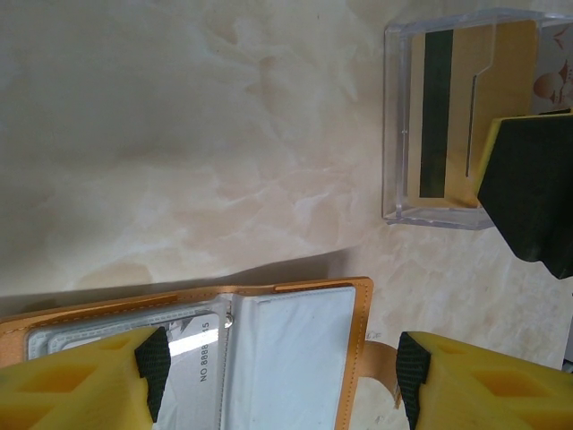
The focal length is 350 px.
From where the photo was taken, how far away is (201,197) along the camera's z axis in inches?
5.46

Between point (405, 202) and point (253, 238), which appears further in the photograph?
point (405, 202)

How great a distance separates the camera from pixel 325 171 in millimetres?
174

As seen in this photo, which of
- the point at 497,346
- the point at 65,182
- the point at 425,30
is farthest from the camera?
the point at 497,346

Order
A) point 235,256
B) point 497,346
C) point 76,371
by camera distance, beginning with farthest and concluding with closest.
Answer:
point 497,346
point 235,256
point 76,371

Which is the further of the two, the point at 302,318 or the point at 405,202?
the point at 405,202

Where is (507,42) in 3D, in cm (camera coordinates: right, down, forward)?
(10.7, -8.3, 16.5)

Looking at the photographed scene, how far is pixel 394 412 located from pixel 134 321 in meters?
0.216

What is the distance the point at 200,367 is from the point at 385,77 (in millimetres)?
167

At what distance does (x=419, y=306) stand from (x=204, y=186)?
0.185 meters

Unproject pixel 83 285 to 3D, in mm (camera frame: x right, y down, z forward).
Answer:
(-67, 23, 119)

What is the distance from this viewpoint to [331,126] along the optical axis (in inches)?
6.72

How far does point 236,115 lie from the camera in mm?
141

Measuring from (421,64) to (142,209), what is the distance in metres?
0.162

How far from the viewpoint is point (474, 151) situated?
17.5 cm

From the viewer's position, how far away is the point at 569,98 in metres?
0.184

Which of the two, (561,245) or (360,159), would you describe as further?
(360,159)

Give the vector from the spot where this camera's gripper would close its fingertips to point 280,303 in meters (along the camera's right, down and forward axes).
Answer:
(-0.001, 0.003, 0.059)

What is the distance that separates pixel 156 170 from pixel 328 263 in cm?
10.1

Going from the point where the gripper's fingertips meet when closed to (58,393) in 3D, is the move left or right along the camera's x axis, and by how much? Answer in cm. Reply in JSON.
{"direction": "left", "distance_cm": 3.9}

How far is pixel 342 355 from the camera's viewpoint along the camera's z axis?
180 mm

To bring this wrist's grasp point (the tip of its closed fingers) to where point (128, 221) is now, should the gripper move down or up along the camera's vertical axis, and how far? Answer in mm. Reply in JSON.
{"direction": "up", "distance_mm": 33}

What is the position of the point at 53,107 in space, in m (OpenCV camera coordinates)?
(-0.069, -0.033, 0.106)

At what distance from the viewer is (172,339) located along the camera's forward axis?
0.130m

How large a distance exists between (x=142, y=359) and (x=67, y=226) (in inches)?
2.34

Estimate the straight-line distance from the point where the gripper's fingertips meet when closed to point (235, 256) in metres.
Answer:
0.064

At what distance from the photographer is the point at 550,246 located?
0.438 feet
